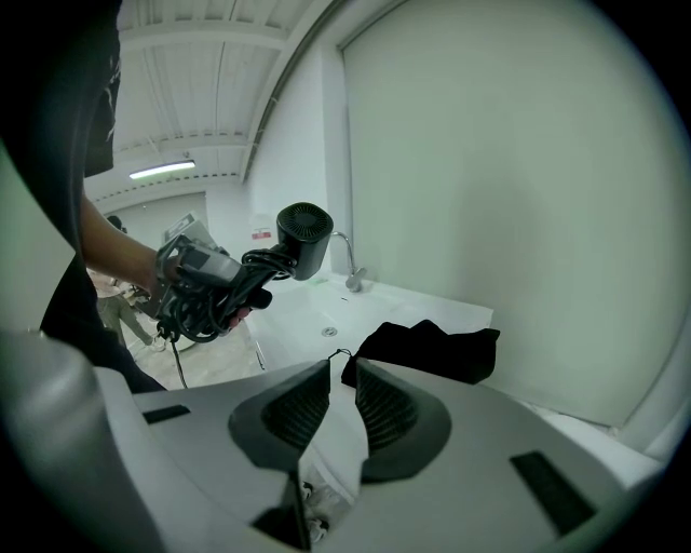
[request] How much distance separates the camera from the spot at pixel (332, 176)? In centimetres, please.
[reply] 81.2cm
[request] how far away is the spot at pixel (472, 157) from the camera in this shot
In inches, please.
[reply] 15.6in
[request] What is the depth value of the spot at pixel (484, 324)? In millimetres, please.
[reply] 345mm
